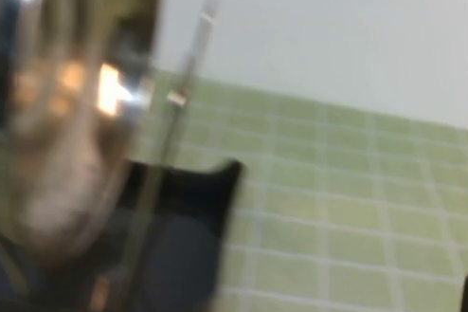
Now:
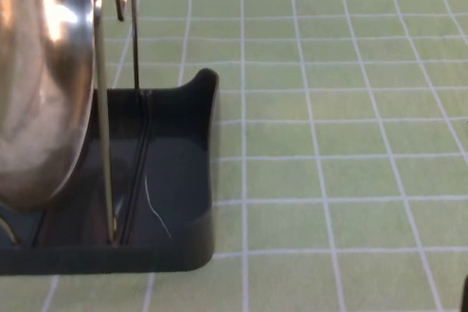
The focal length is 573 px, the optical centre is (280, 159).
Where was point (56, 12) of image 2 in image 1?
[114, 91]
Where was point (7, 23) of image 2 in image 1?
[69, 92]
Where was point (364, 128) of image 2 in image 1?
[371, 240]
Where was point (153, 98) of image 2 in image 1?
[180, 177]
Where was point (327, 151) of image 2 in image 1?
[334, 255]
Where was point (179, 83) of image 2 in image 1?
[204, 167]
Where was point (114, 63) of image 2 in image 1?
[147, 138]
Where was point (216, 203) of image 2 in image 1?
[219, 288]
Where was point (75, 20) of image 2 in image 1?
[129, 99]
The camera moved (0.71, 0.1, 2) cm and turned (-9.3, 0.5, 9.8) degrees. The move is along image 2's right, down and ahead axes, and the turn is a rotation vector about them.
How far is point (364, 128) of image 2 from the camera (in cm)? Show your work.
Match in image 1: (371, 240)
Lens distortion: small
Corrected for the turn = (371, 240) rotated by (9.3, -0.5, -9.8) degrees = (370, 131)
Parallax in x = 370 - 364 = 6 px, too small to triangulate
Estimated depth ≈ 42.8 cm
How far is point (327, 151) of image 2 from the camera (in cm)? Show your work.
Match in image 1: (334, 255)
Lens distortion: small
Corrected for the turn = (334, 255) rotated by (9.3, -0.5, -9.8) degrees = (336, 152)
Parallax in x = 336 - 327 = 9 px, too small to triangulate
Estimated depth ≈ 40.6 cm
